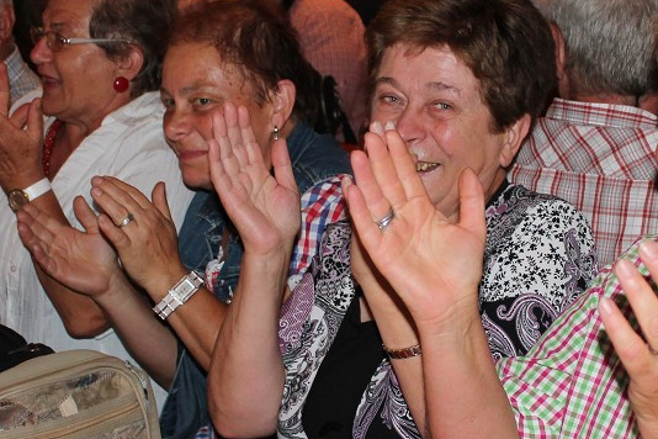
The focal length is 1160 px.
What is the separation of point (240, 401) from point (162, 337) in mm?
558

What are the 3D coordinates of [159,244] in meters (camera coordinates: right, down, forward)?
(-0.36, 0.05, 2.47)

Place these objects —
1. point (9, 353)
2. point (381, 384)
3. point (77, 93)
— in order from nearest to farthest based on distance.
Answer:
point (381, 384) < point (9, 353) < point (77, 93)

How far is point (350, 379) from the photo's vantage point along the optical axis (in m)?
2.10

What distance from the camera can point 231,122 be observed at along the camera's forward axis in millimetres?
2255

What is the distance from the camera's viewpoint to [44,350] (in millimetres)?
2492

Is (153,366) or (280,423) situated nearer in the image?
(280,423)

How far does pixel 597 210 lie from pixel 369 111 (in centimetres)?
59

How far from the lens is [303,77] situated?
2808 mm

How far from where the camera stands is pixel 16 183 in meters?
2.80

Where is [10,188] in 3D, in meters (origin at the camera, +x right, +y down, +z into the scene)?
(-0.77, -0.08, 2.81)

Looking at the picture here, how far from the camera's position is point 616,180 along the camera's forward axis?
2564mm

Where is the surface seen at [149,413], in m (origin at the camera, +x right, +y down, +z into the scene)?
(-0.33, 0.35, 2.13)

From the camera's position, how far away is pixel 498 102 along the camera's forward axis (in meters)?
2.20

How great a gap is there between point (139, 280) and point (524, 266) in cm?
87

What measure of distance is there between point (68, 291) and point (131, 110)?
504 mm

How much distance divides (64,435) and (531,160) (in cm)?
131

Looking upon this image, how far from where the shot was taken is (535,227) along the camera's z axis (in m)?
2.05

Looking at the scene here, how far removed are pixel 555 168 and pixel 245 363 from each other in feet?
3.10

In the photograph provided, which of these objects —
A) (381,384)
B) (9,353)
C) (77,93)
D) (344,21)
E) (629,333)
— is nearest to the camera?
(629,333)

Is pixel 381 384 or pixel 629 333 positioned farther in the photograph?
pixel 381 384

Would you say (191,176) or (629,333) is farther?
(191,176)

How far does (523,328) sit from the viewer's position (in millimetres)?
1984
